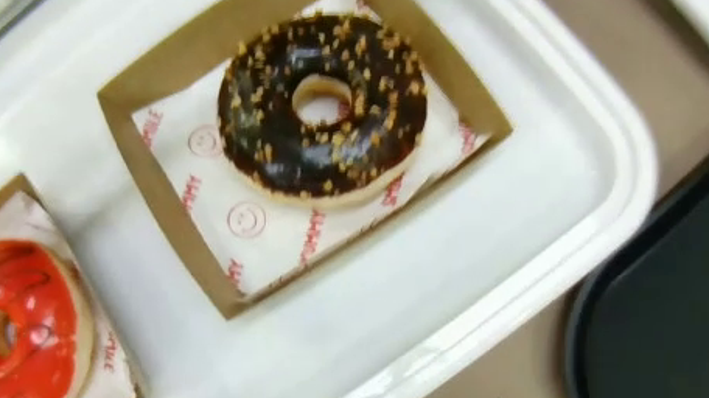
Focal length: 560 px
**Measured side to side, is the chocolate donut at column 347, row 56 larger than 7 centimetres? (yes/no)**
yes

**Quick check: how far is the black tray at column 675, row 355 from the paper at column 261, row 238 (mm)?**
Straight line: 206 millimetres.

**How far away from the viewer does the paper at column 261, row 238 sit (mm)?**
That's 257 millimetres.

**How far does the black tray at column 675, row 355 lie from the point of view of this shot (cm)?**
It's about 22.1 centimetres away.

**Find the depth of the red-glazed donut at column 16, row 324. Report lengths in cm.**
Estimated at 23.9 centimetres.

